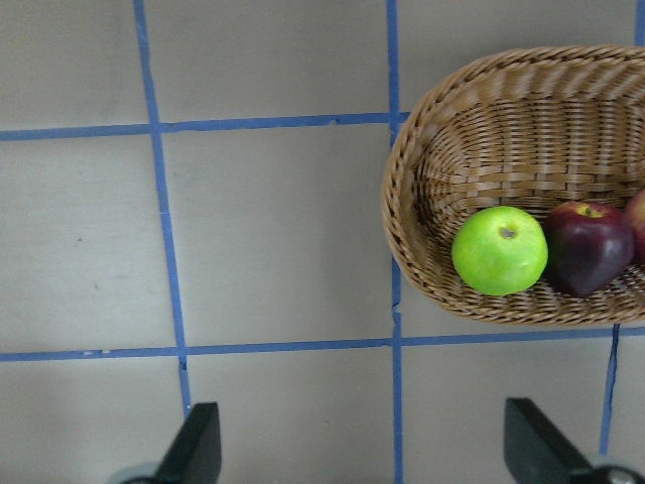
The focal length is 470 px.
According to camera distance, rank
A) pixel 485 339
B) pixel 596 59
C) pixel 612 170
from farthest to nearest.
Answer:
pixel 485 339 > pixel 612 170 > pixel 596 59

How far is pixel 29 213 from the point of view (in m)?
0.483

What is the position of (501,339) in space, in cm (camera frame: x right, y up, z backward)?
(19.4, -10.7, -51.4)

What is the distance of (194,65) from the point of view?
1.474 feet

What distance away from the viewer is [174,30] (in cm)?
44.2

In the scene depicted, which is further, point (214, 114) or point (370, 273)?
point (370, 273)

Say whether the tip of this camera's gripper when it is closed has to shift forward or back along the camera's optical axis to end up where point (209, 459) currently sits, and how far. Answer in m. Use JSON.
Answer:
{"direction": "back", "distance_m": 0.027}

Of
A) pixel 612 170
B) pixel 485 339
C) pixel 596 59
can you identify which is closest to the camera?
pixel 596 59

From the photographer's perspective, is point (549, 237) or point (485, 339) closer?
point (549, 237)

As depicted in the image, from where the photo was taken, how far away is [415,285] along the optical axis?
1.427ft

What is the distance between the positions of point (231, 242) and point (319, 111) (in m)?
0.161

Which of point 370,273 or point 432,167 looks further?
point 370,273

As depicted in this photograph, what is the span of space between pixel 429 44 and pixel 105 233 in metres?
0.376

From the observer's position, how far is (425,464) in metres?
0.550

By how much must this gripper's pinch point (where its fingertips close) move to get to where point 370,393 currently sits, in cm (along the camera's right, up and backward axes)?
(4.0, -11.3, -36.9)

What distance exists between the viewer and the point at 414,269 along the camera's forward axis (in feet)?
1.410

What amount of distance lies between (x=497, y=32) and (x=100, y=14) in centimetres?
37.5

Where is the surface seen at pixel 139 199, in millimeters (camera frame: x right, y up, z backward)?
(-189, 44, -479)

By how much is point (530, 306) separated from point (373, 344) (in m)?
0.166

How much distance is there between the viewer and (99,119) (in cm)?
46.1

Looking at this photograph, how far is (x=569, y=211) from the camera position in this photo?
0.433 meters

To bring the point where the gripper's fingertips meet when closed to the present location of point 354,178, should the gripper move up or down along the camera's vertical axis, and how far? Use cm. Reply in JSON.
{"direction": "up", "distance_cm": 12.1}

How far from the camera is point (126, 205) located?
481 millimetres

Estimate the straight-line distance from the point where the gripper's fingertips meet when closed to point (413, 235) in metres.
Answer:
0.313

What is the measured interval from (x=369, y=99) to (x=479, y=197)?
14.7 cm

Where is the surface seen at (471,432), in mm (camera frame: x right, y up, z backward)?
(169, -219, -541)

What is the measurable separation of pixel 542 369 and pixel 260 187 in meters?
0.370
